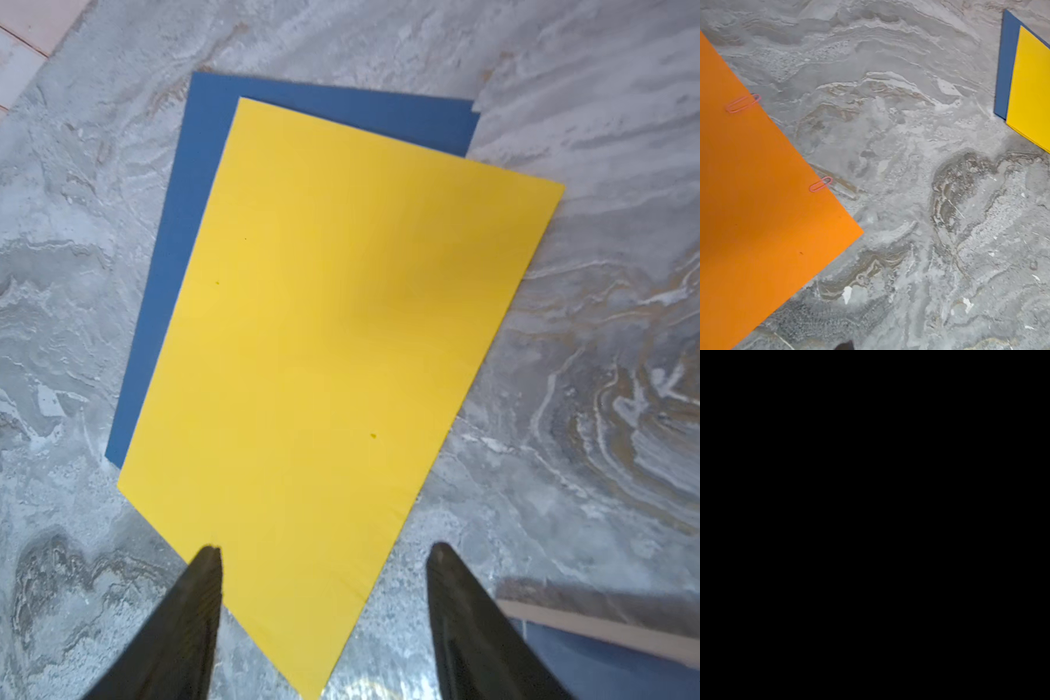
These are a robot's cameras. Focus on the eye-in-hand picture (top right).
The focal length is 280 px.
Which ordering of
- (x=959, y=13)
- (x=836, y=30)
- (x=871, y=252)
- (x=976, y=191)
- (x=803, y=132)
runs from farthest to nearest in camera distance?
1. (x=959, y=13)
2. (x=836, y=30)
3. (x=976, y=191)
4. (x=803, y=132)
5. (x=871, y=252)

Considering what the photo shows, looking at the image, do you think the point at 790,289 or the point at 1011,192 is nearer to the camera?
the point at 790,289

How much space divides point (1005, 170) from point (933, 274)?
16.0 centimetres

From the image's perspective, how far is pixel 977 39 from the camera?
15.77 inches

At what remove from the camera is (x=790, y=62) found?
0.306 metres

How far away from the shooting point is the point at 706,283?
228mm

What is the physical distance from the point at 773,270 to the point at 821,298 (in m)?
0.041

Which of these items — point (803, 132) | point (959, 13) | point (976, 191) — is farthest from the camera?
point (959, 13)

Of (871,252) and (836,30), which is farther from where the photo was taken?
(836,30)

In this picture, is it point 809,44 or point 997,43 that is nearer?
point 809,44

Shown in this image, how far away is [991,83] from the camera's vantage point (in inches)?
14.91

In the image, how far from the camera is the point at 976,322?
25.7 centimetres

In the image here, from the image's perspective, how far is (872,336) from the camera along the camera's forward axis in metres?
0.236

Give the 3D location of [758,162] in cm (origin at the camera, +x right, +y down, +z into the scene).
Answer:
(-8.9, -0.8, 26.6)

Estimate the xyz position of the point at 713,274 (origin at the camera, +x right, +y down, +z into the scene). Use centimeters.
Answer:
(-10.7, 6.5, 23.1)

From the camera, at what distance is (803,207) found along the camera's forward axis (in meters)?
0.261

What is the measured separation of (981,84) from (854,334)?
320 millimetres

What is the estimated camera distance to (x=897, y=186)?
288mm

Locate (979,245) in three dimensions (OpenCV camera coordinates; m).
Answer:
(0.113, 0.073, 0.287)

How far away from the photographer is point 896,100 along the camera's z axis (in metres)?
0.324

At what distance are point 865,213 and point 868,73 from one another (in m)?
0.146

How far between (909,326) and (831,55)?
26.2 centimetres

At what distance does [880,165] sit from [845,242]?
0.078m
